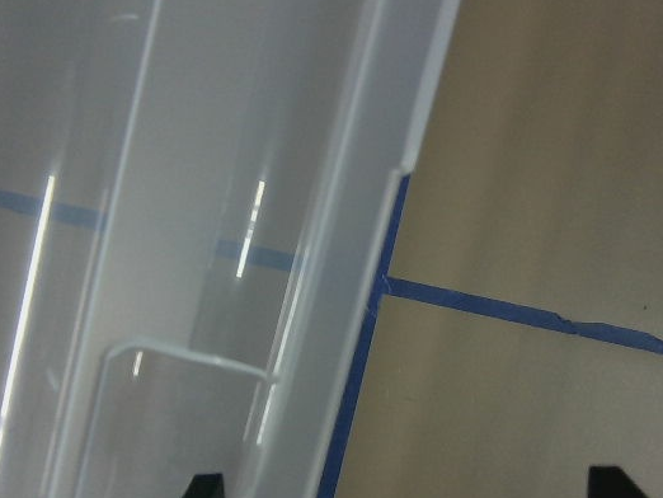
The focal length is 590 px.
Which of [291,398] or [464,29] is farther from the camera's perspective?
[291,398]

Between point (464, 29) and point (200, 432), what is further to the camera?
point (200, 432)

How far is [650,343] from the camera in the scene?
12.49 inches

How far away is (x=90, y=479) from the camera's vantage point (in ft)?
1.109

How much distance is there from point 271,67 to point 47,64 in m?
0.115

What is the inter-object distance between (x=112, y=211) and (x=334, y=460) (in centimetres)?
18.4

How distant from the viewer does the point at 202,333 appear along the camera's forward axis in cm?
32.7

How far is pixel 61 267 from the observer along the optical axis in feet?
1.069

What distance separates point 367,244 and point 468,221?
0.183 ft

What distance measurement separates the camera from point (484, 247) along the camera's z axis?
1.035ft

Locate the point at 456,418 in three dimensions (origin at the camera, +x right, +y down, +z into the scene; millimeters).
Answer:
(71, 96, 326)

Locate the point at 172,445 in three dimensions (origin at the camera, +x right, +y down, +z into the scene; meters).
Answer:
(-0.090, 0.111, 0.334)

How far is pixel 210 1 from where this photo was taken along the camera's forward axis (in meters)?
0.308

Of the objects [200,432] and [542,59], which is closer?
[542,59]

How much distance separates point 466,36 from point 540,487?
0.254m

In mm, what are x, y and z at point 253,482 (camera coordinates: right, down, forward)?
(-45, 133, 335)

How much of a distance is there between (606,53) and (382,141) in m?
0.126

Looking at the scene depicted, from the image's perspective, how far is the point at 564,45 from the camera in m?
0.303

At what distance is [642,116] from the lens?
30.5 cm

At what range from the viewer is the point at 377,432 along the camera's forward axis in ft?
1.078

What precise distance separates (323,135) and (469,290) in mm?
115
